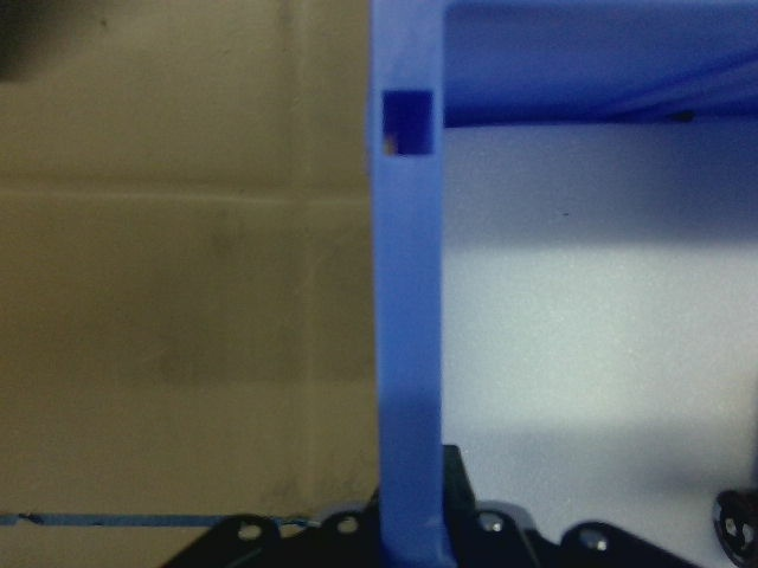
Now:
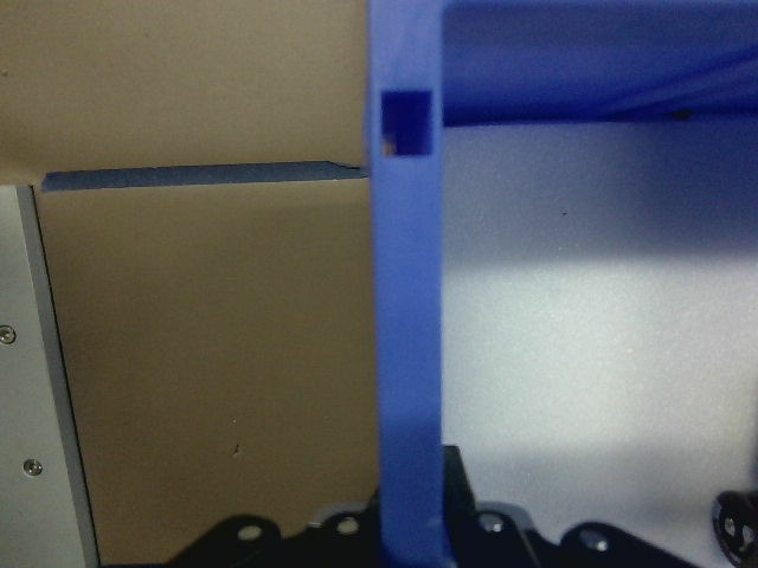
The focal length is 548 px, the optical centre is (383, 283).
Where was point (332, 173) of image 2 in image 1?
out of view
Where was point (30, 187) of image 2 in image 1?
out of view
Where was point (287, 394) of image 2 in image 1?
out of view
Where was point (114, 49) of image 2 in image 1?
out of view
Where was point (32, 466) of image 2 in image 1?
out of view
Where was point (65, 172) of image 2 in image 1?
out of view
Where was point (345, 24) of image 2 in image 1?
out of view
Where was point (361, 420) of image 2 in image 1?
out of view
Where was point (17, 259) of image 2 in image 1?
out of view
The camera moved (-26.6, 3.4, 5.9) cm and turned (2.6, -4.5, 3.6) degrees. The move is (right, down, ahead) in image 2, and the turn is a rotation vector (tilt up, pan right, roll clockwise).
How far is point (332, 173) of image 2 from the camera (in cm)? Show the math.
Same point in image 1: out of view, so can't triangulate
Depth by eye ≈ 29.1 cm
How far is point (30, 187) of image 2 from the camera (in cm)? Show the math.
Same point in image 1: out of view, so can't triangulate
Depth by eye ≈ 29.2 cm
